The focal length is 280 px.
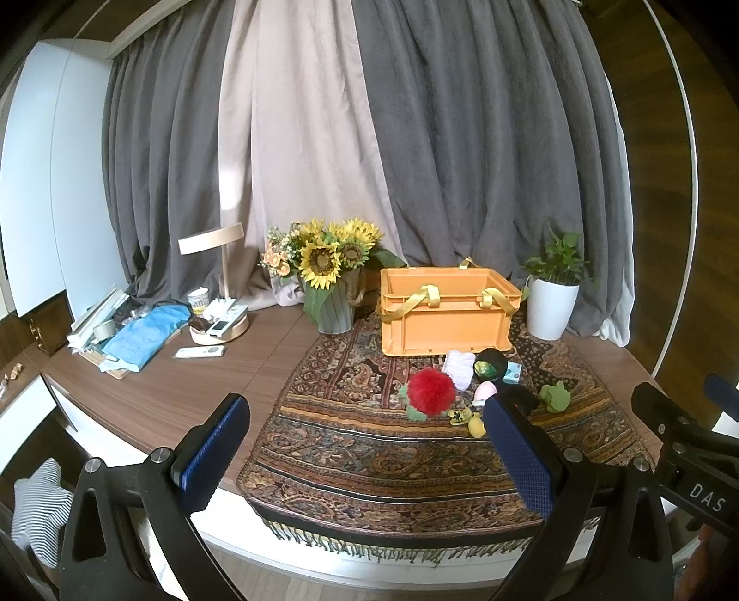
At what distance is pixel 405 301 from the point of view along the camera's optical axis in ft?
1.737

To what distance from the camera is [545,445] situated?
0.229ft

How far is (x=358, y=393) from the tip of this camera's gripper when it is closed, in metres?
0.379

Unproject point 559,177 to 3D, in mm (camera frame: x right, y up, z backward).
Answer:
(484, 344, -529)

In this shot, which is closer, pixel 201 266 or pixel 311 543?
pixel 311 543

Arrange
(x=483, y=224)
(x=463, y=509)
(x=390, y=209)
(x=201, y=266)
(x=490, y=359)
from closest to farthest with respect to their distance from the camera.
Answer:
(x=463, y=509) < (x=490, y=359) < (x=483, y=224) < (x=390, y=209) < (x=201, y=266)

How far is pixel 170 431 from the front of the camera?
0.389m

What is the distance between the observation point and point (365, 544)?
261 millimetres

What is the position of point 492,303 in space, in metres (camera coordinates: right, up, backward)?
(0.255, 0.023, -0.533)

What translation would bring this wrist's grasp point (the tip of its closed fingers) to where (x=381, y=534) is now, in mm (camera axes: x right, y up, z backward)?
(18, -222, -129)

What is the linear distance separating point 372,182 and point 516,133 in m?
0.438

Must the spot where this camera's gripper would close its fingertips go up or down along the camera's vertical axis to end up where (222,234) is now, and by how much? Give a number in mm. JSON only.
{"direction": "up", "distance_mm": 221}

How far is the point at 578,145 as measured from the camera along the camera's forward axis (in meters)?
0.467

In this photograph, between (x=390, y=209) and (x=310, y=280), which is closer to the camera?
(x=310, y=280)

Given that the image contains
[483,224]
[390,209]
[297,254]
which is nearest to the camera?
[297,254]

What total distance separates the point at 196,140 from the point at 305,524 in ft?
3.248

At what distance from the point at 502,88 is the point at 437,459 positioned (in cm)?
79.9

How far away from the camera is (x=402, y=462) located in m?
0.357

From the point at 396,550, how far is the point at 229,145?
962 millimetres

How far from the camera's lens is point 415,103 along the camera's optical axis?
0.538 m

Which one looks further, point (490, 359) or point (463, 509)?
point (490, 359)

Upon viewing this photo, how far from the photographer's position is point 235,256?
81.5 centimetres

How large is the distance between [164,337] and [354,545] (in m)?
0.741

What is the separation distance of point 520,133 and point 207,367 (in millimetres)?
999

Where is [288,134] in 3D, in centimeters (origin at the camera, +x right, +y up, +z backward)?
(-20.6, 47.8, -62.4)

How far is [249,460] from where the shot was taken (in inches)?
14.02

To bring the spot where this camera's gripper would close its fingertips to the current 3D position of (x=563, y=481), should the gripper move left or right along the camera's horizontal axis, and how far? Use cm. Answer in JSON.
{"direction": "right", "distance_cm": 5.6}
